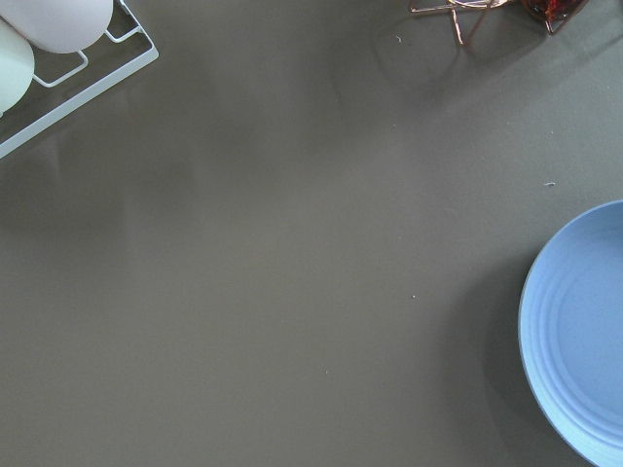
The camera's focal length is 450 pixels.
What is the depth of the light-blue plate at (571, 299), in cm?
34.9
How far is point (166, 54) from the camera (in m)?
0.42
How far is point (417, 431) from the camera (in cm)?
36.3
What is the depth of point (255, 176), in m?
0.40
